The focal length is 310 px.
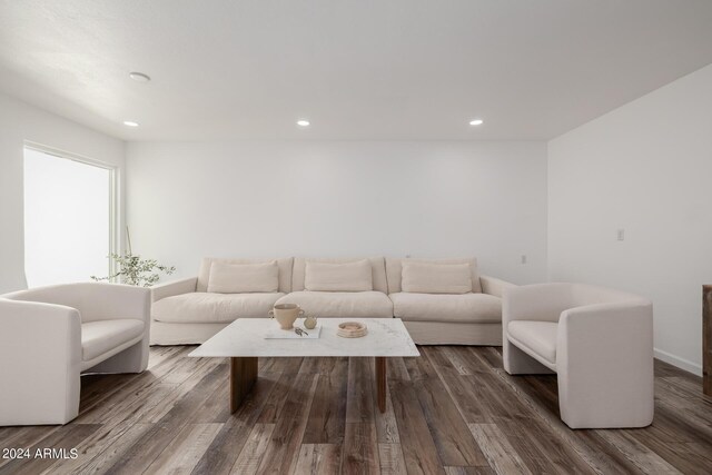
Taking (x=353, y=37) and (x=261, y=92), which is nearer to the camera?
(x=353, y=37)

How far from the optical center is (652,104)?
271 cm

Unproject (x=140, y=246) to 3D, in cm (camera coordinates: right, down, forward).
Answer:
(-283, 12, 405)

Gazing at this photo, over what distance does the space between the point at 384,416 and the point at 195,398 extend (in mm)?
1255

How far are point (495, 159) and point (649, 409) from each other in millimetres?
3068

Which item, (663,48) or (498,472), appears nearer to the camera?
(498,472)

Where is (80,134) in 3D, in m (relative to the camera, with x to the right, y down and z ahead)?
(-3.09, -1.16, 3.46)

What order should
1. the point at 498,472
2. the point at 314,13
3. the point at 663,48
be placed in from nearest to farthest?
the point at 498,472 → the point at 314,13 → the point at 663,48

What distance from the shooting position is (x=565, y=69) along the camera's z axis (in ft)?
7.50

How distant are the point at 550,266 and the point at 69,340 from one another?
4777mm

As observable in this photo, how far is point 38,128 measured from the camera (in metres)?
3.00

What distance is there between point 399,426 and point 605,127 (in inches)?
139

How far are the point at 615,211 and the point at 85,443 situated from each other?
14.6 feet

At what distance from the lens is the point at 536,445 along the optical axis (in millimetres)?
1597

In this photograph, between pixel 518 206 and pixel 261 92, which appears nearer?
pixel 261 92

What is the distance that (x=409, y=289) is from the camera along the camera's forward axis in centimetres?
354

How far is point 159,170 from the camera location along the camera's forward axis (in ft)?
13.3

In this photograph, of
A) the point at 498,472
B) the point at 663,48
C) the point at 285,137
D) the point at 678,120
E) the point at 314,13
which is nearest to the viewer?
the point at 498,472

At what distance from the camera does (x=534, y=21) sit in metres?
1.77

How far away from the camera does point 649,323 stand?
173 cm

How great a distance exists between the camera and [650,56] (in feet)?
7.02

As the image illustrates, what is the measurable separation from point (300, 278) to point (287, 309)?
1601mm

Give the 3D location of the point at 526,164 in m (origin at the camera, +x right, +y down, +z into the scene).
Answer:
(2.25, -0.97, 4.07)
